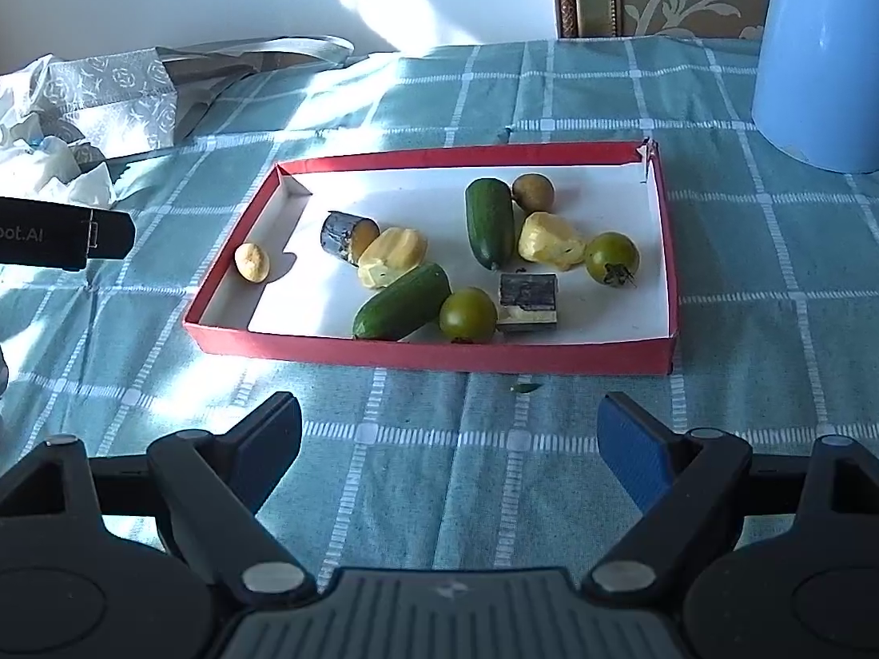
Prompt: Let me know the depth of the small cucumber at (413, 301). Answer in mm. No need to be exact.
Response: about 354 mm

Prompt: Does the small cucumber at (413, 301) have a width larger than 60 mm? (yes/no)
Response: no

Prompt: how far away is the blue kettle from the camera in this shot
Answer in mm. No need to be exact.
Response: about 394 mm

Prompt: Need to know how long the small cucumber at (413, 301) is before moving on. Answer in mm. No need to be exact.
Response: about 67 mm

